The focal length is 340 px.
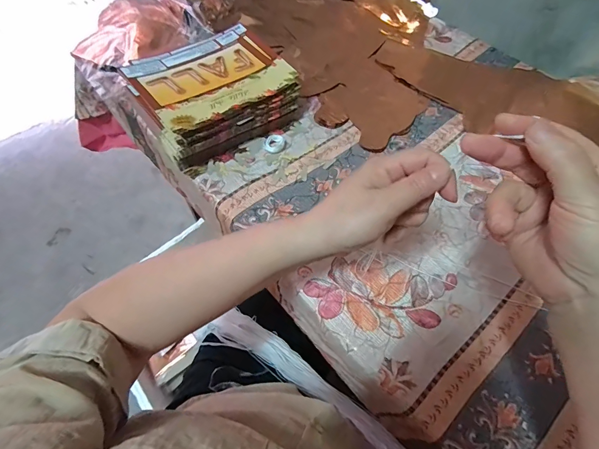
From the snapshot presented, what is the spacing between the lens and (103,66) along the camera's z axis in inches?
20.95

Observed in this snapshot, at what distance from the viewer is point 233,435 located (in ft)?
0.872

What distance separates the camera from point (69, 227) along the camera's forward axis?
124.5cm

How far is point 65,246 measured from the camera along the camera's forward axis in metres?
1.228

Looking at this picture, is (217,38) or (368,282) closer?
(368,282)

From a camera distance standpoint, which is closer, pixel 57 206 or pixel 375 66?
pixel 375 66

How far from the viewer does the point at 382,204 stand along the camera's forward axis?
0.244 meters

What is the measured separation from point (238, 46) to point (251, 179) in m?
0.225

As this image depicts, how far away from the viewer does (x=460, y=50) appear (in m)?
0.612

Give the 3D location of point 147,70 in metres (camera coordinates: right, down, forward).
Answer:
(-0.217, -0.220, 0.471)

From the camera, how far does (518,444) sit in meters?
0.313

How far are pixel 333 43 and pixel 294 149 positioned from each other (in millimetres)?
278

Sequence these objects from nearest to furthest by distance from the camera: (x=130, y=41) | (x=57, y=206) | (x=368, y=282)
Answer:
(x=368, y=282) < (x=130, y=41) < (x=57, y=206)

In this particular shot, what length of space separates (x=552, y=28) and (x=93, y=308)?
74.6 cm

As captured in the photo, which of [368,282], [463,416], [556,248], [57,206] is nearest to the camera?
[556,248]

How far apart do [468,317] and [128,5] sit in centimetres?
74.8

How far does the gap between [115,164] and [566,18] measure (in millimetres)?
1418

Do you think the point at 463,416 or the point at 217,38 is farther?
the point at 217,38

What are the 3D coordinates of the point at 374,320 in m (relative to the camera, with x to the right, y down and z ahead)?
(0.080, 0.103, 0.368)

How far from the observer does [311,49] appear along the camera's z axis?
1.967 feet

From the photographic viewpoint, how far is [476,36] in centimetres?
62.3

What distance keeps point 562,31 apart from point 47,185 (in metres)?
1.593

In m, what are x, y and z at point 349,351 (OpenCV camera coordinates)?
(0.051, 0.131, 0.354)
